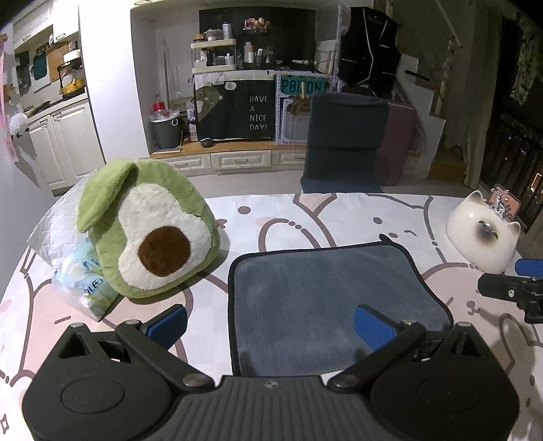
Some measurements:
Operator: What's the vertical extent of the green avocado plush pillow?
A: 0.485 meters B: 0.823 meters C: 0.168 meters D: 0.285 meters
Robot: C: 0.168 meters
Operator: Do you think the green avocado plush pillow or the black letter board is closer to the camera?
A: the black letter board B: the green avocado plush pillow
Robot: B: the green avocado plush pillow
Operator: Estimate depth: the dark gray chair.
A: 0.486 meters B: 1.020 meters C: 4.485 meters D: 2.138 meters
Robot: B: 1.020 meters
